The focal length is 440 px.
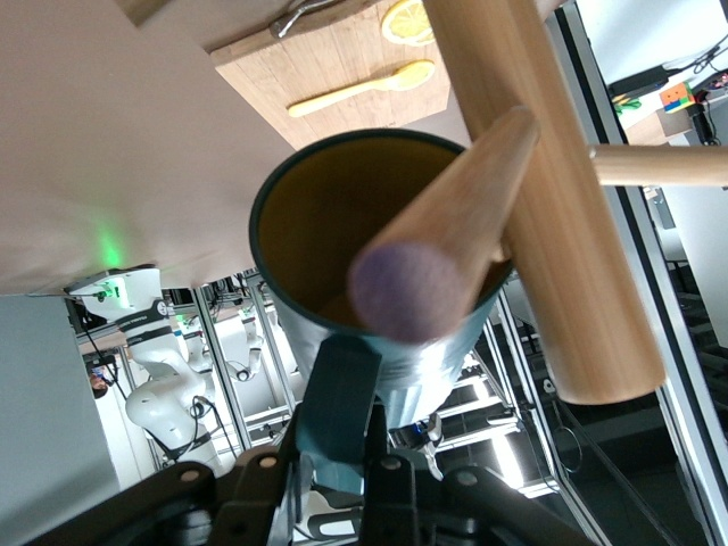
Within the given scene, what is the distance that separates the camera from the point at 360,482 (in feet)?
0.423

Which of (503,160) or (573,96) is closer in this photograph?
(503,160)

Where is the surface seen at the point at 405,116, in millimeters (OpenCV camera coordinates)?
(57, -243, 664)

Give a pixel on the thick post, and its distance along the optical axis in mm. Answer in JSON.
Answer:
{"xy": [545, 206], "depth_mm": 99}

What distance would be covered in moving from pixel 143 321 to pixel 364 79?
2.928 ft

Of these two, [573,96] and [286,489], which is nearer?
[286,489]

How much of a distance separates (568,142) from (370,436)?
0.097 m

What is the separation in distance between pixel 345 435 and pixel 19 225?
720 mm

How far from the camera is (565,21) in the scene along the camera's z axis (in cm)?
50.4

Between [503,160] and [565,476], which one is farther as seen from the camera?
[565,476]

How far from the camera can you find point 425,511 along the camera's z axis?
0.354 feet

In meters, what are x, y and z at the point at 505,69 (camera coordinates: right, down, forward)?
(0.031, -0.047, 0.099)

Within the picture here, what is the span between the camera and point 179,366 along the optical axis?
45.82 inches

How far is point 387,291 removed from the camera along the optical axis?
0.099 m

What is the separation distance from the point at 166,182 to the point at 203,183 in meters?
0.065

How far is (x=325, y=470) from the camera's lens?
129 mm

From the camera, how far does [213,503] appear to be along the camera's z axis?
10.9cm

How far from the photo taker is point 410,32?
42.6cm
